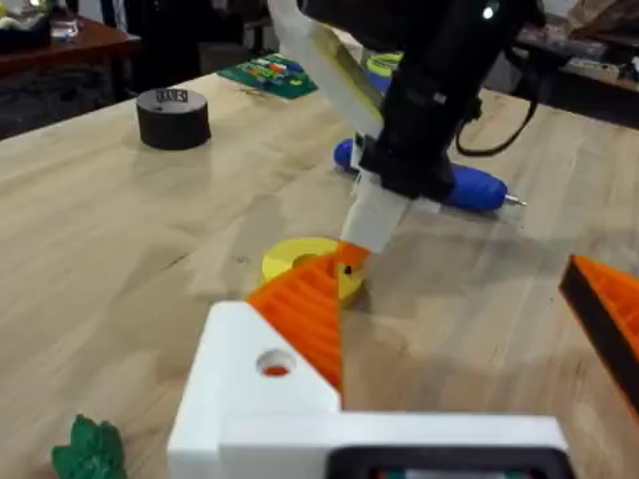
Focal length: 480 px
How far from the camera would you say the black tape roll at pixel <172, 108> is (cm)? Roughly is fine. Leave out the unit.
59

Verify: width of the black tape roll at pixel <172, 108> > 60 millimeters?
Yes

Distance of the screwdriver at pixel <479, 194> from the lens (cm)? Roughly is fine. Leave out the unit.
54

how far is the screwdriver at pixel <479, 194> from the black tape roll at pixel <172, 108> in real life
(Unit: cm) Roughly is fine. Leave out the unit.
38

